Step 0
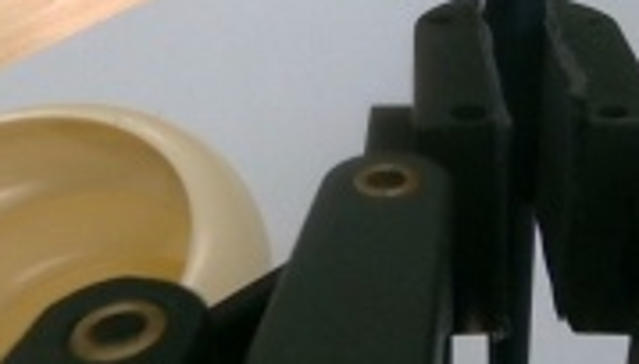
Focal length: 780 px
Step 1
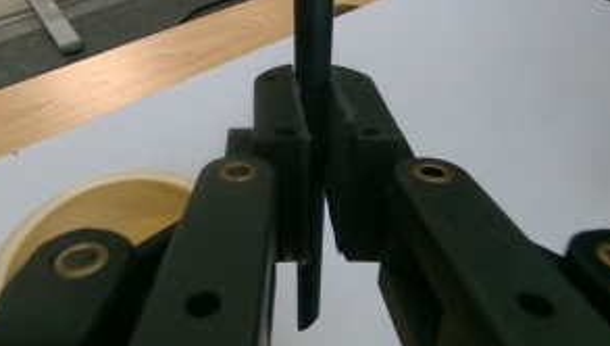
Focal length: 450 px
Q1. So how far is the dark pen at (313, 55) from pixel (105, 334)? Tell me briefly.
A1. I'd say 6.9cm.

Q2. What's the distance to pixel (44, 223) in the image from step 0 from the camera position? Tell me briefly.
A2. The depth is 22.1cm.

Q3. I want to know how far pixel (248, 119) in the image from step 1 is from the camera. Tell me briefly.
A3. 34.4cm.

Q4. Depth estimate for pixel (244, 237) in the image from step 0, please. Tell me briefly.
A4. Around 17.5cm.

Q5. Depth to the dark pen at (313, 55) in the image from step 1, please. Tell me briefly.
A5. About 10.0cm.

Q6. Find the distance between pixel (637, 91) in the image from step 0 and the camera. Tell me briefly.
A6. I'd say 8.4cm.

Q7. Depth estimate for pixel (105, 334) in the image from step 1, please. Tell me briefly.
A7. Close to 5.5cm.

